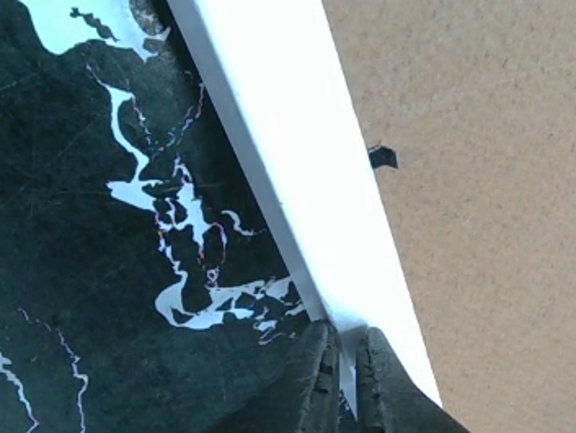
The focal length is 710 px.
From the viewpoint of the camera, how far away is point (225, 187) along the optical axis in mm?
145

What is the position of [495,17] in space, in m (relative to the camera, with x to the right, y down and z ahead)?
(0.040, -0.038, 0.133)

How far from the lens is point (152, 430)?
170mm

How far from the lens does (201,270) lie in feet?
0.503

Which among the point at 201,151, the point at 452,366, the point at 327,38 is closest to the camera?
the point at 327,38

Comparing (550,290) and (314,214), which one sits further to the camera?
(550,290)

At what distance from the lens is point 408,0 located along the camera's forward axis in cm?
12.5

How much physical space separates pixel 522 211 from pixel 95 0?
0.101m

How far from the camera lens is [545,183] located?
15.9 centimetres

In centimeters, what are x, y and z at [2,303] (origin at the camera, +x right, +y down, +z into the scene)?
(-5.4, 1.7, 13.9)

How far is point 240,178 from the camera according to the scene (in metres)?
0.146

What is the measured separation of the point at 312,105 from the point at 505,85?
4.5cm

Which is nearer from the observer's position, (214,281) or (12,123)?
(12,123)

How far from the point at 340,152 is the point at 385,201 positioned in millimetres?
20

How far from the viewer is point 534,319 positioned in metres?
0.181

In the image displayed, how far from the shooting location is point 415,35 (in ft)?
0.423

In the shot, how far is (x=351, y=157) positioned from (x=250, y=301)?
0.159 feet

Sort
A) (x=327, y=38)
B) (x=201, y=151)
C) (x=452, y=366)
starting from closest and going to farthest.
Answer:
(x=327, y=38), (x=201, y=151), (x=452, y=366)

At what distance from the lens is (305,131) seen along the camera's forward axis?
12.5 centimetres

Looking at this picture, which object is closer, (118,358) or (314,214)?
(314,214)

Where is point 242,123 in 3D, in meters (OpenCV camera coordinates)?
(-0.007, -0.016, 0.123)

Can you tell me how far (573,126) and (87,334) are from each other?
0.115 m
